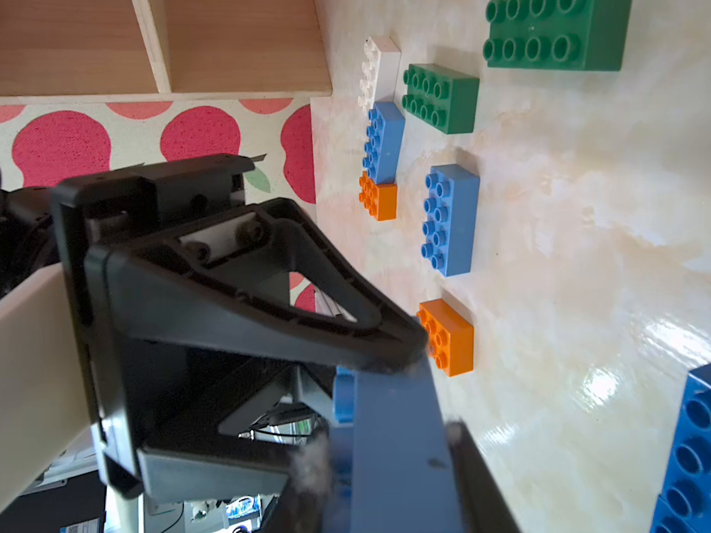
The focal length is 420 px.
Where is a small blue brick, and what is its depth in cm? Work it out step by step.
Position in the image: (451, 204)
Endpoints: (427, 218), (475, 222)
Span in the image = √((475 - 427)² + (222 - 218)²) = 48 px
Physical span ≈ 3.0 cm
Distance = focal length × physical span / span in the image = 420 × 3.0 / 48 = 26.2 cm
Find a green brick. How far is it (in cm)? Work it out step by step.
Position in the image: (559, 24)
Endpoints: (487, 19), (627, 22)
Span in the image = √((627 - 487)² + (22 - 19)²) = 140 px
Physical span ≈ 6.0 cm
Distance = focal length × physical span / span in the image = 420 × 6.0 / 140 = 18.0 cm
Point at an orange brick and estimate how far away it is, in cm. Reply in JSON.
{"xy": [451, 335], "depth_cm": 28.1}
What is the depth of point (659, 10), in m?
0.148
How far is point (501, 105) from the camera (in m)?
0.234
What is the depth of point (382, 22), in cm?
38.2
